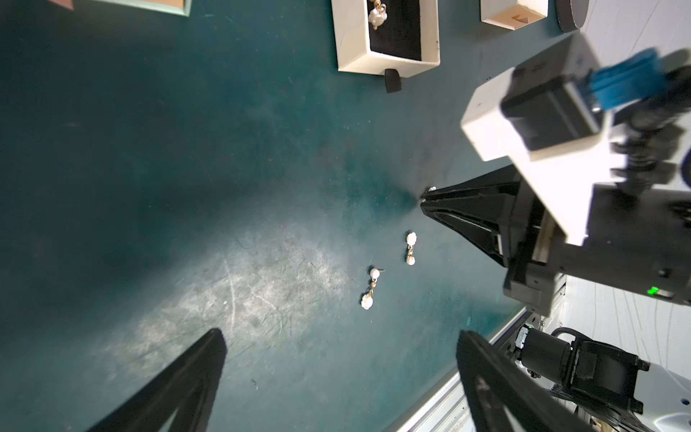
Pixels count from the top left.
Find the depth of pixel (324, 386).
Around 189 mm
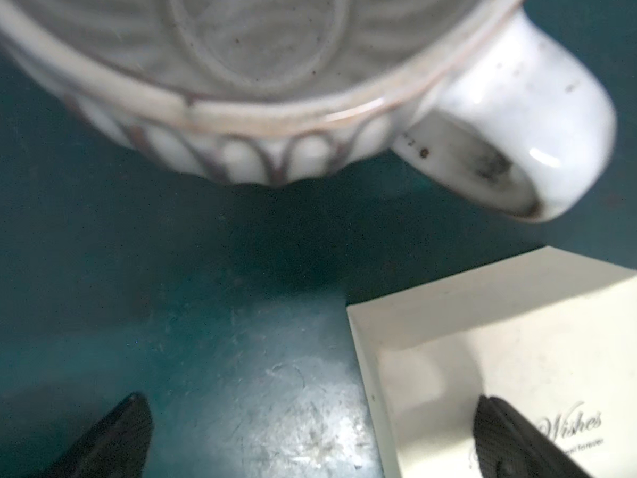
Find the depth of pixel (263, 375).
Around 127 mm
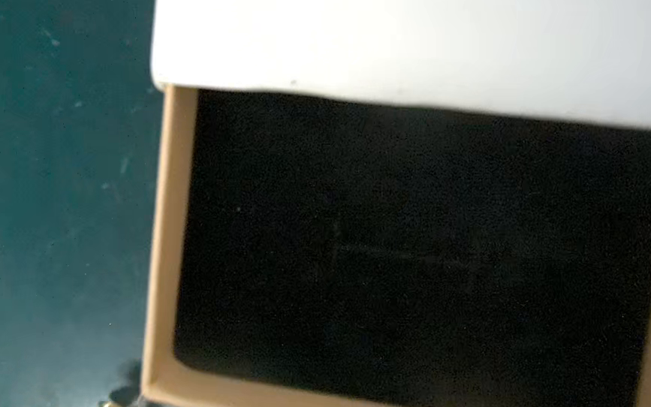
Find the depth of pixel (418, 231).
Around 105 mm
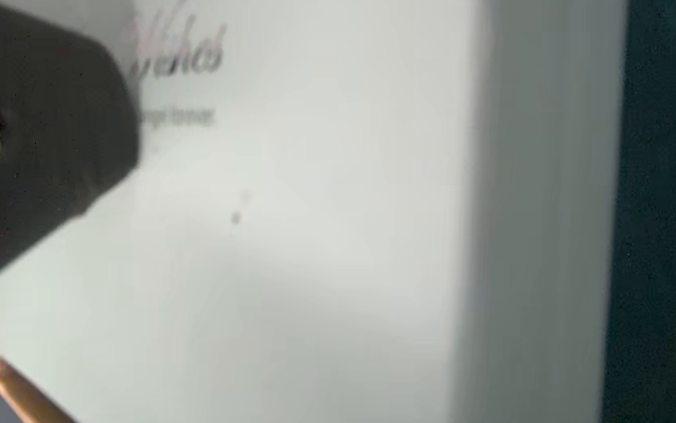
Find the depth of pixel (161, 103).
Around 57 mm
